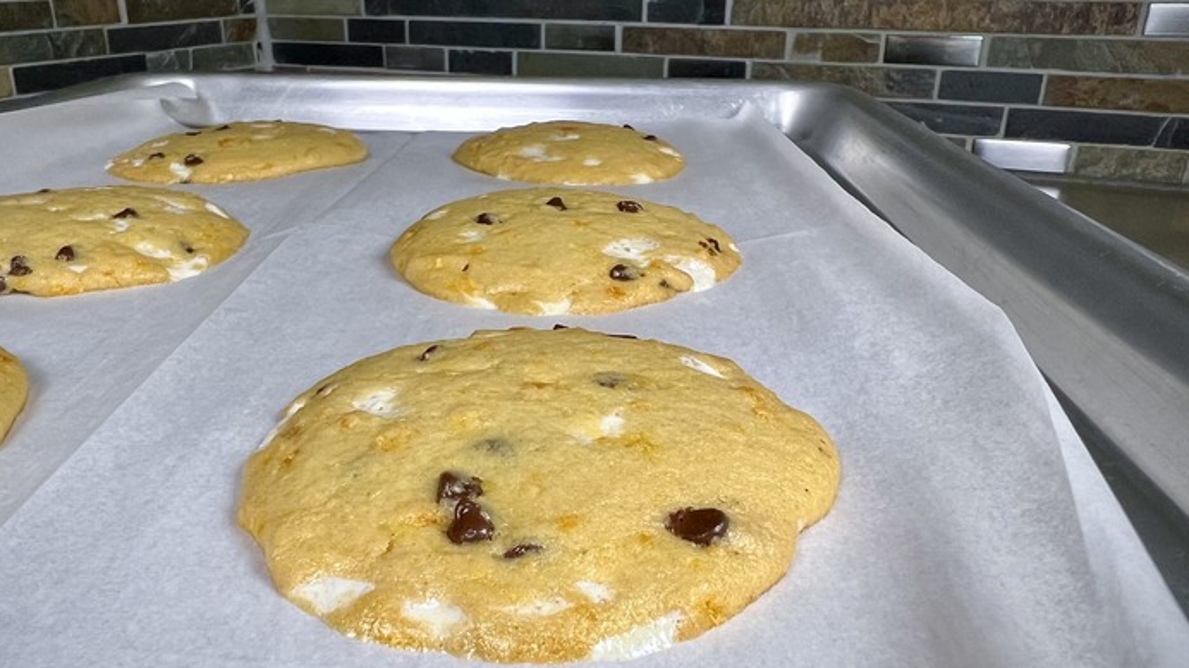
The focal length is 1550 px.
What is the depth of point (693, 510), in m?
0.242
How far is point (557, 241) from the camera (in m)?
0.325
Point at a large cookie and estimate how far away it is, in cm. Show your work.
Position in the image: (533, 495)
Endpoints: (239, 510), (837, 479)
Apparent size = sqrt((837 - 239)^2 + (510 - 479)^2) = 599 px
True size: about 9.5 cm
Distance = focal length * true size / apparent size = 1550 * 9.5 / 599 = 24.6 cm
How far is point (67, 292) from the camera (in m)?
0.315
